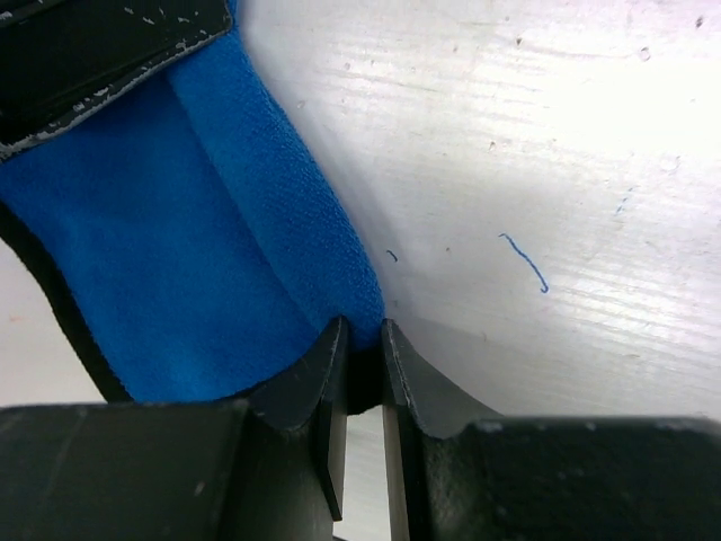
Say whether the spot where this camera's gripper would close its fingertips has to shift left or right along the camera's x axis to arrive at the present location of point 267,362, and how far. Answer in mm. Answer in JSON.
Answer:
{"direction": "left", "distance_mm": 34}

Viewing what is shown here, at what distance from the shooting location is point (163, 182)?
0.479ft

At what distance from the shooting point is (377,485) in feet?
0.595

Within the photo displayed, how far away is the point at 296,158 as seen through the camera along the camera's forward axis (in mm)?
137

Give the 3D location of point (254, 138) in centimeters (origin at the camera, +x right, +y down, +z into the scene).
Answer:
(-3.5, -4.3, 13.5)

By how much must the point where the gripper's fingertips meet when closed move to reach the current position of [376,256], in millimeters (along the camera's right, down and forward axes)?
(4, -25, 9)

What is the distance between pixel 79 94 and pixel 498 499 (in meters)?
0.136

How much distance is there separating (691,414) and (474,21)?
0.141 m

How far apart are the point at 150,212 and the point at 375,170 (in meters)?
0.077

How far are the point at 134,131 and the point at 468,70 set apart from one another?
0.109 m

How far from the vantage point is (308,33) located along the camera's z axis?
0.148 metres

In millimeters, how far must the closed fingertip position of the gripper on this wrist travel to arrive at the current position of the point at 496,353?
47

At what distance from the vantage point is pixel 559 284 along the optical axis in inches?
5.63

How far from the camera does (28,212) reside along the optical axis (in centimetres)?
15.2

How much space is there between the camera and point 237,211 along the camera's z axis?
0.475 ft

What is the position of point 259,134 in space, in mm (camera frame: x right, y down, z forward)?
(-34, -44, 135)

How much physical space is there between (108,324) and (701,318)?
0.641 ft

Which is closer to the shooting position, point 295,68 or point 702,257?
point 702,257

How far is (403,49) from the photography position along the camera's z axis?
141 mm

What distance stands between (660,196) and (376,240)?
3.49 inches

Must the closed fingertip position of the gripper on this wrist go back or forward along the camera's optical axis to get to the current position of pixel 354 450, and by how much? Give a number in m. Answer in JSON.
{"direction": "forward", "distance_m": 0.031}

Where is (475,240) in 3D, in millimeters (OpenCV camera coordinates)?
(35, -12, 148)

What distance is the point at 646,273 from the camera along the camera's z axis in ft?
0.443

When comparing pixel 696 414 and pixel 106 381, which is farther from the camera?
pixel 106 381

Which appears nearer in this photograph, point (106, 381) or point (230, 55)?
point (230, 55)
